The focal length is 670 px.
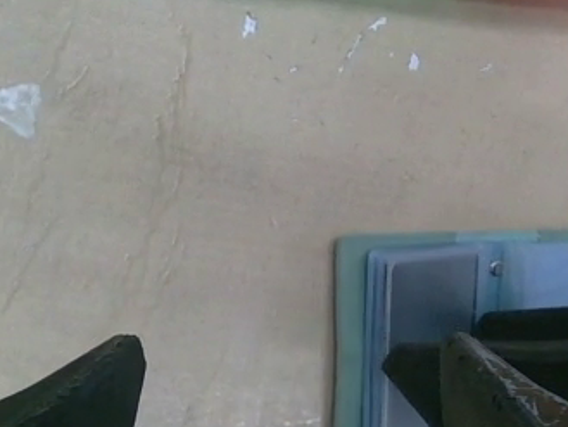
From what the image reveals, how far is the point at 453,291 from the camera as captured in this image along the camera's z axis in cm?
28.2

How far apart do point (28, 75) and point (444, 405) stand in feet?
0.548

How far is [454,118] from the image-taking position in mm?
284

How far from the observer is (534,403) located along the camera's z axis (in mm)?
98

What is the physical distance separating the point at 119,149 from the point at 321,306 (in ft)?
0.321

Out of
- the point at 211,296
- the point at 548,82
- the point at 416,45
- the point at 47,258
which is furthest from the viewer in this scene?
the point at 548,82

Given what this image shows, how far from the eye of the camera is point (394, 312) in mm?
268

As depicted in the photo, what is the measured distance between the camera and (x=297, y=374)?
0.870 feet

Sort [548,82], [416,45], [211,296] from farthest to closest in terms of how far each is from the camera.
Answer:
[548,82], [416,45], [211,296]

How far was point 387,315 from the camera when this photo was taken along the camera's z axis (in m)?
0.267

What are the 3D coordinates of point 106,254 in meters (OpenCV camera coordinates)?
(-0.061, 0.014, 0.235)

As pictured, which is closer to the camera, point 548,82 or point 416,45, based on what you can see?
point 416,45

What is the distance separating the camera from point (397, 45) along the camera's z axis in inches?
10.70

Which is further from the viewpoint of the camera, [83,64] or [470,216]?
[470,216]

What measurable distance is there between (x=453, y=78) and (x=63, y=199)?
16.3cm

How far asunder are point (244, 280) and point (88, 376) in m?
0.141

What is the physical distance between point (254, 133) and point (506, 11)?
5.08 inches

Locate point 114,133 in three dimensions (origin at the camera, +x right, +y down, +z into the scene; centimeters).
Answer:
(-5.7, -2.7, 23.4)

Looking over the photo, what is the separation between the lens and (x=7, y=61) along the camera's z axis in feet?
0.724

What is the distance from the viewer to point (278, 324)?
0.855 ft

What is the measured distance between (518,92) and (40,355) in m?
0.223

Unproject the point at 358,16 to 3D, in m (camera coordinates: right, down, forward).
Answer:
(0.029, -0.077, 0.264)

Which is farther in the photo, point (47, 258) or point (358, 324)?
point (358, 324)
